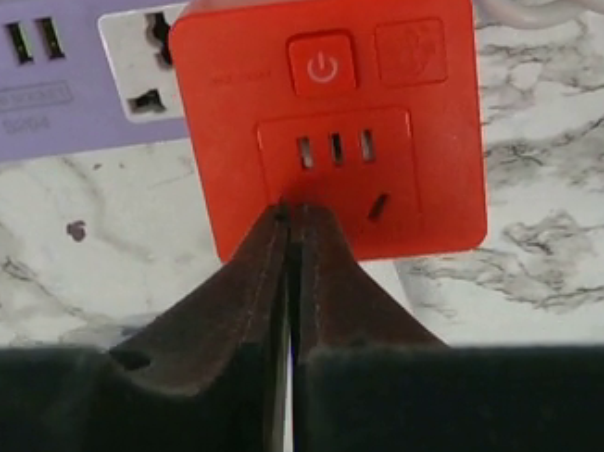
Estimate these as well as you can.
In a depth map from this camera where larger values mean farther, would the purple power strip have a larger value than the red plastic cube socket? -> yes
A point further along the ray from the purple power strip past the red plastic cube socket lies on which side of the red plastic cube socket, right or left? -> right
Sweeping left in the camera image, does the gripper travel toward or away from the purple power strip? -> toward
